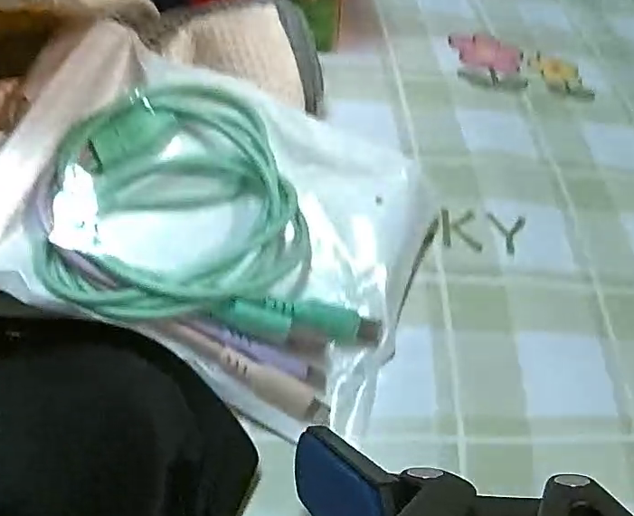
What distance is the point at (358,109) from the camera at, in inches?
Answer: 11.9 in, roughly.
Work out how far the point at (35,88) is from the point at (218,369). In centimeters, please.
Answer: Around 11.7 cm, point to point.
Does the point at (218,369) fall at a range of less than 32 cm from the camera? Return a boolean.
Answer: True
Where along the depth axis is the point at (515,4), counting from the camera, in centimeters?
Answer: Depth: 39.0 cm.
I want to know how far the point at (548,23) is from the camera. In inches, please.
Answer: About 14.9 in.
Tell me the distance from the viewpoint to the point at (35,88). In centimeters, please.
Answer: That's 21.7 cm.
